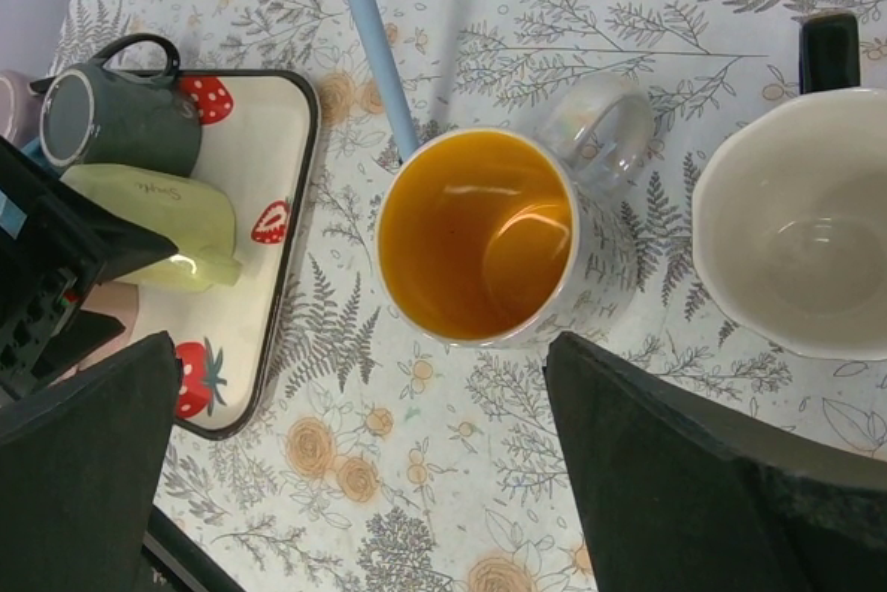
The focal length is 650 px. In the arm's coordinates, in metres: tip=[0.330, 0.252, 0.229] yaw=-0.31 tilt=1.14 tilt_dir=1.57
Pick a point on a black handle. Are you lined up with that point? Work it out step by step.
Black handle: at (831, 32)
Where the gripper would land, going straight down: (603, 360)
Offset right in the image ≈ 0.105 m
Offset up in the image ≈ 0.103 m
Image right, in the arm's axes = (cos(yaw), sin(yaw)) = (cos(-0.31), sin(-0.31)) = (0.952, -0.305)
Image up, in the arm's axes = (-sin(yaw), cos(yaw)) = (0.305, 0.952)
Move = offset right × image right + offset up × image up = 0.105 × (0.952, -0.305) + 0.103 × (0.305, 0.952) = (0.131, 0.066) m
New position = tip + move = (0.330, 0.252) + (0.131, 0.066) = (0.461, 0.318) m
Distance to move = √(0.131² + 0.066²) = 0.147 m
Lined up (within 0.02 m)? 0.147 ≥ 0.02, so no
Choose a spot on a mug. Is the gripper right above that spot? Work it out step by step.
Mug: at (844, 189)
Where the gripper would land, going straight down: (603, 360)
Offset right in the image ≈ 0.108 m
Offset up in the image ≈ 0.066 m
Image right, in the arm's axes = (cos(yaw), sin(yaw)) = (cos(-0.31), sin(-0.31)) = (0.952, -0.305)
Image up, in the arm's axes = (-sin(yaw), cos(yaw)) = (0.305, 0.952)
Move = offset right × image right + offset up × image up = 0.108 × (0.952, -0.305) + 0.066 × (0.305, 0.952) = (0.123, 0.030) m
New position = tip + move = (0.330, 0.252) + (0.123, 0.030) = (0.453, 0.282) m
Distance to move = √(0.123² + 0.030²) = 0.127 m
Lined up (within 0.02 m)? 0.127 ≥ 0.02, so no
